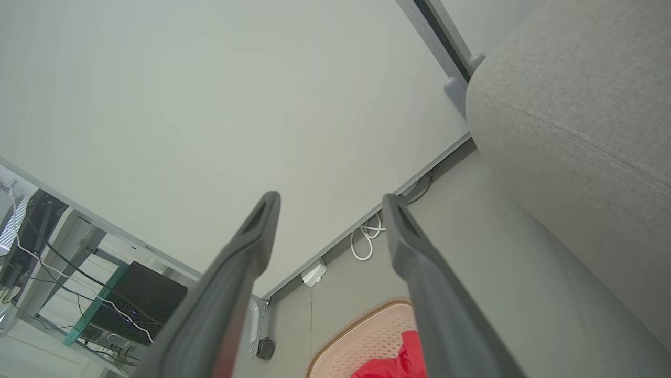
### Which is the far one, pixel (352, 188) or pixel (195, 62)?
pixel (352, 188)

### What's the range from the camera to pixel (407, 196)?
84.5cm

### Is pixel (538, 120) further away from the camera than pixel (461, 242)? Answer yes or no.
no

### Estimate the distance from the camera to pixel (165, 177).
68.8cm

### I'd like the distance from the camera to pixel (301, 42).
56.3cm

### I'd like to know the distance between pixel (461, 242) and pixel (352, 188).
32.0cm

### Work out how far pixel (538, 120) is from pixel (195, 62).
63.5cm

